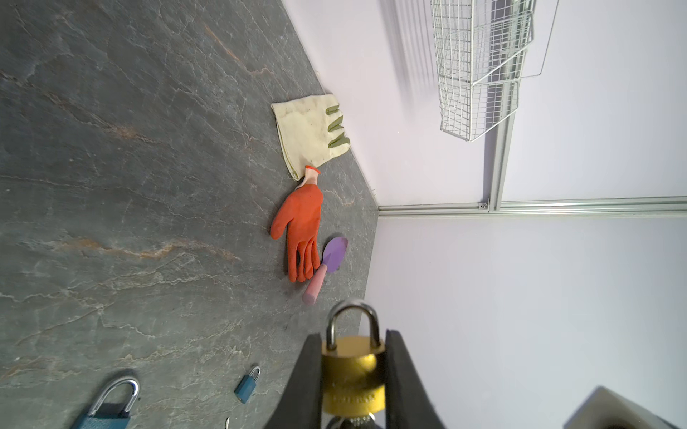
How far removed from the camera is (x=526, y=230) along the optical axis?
2.480 ft

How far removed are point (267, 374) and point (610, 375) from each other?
0.75m

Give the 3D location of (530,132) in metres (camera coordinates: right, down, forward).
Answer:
(0.429, -0.175, 0.567)

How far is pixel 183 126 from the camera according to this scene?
10.91 inches

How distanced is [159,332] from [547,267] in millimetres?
883

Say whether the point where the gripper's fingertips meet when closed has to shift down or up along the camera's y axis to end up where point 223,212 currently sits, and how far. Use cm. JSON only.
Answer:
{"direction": "up", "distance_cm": 4.9}

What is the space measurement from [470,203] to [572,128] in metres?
0.34

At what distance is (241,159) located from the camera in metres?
0.35

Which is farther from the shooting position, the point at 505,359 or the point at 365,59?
the point at 505,359

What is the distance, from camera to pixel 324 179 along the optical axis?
0.56m

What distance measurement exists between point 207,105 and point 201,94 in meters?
0.01

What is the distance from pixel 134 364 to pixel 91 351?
0.132 feet

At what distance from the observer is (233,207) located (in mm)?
337

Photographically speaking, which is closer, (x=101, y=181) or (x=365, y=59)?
(x=101, y=181)

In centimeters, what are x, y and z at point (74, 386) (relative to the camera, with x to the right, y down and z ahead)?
(-22.4, 13.5, 19.7)

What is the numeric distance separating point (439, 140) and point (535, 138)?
216 millimetres

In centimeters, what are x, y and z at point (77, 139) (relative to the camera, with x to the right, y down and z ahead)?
(-22.6, -5.6, 20.1)

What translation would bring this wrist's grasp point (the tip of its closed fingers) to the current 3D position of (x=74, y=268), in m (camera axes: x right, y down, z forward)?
(-0.225, -0.007, 0.104)

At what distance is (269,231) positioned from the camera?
0.40 metres

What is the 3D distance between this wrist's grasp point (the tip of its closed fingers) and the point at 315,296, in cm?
37.0

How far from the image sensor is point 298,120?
0.46m

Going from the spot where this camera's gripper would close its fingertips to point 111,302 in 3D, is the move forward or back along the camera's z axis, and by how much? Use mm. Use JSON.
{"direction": "forward", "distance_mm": 125}

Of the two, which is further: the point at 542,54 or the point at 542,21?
the point at 542,54

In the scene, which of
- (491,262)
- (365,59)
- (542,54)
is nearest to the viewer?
(542,54)

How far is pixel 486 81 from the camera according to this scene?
0.49 metres

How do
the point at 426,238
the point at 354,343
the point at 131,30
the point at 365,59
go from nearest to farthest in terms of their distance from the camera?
the point at 354,343 → the point at 131,30 → the point at 365,59 → the point at 426,238

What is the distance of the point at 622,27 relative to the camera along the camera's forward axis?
15.06 inches
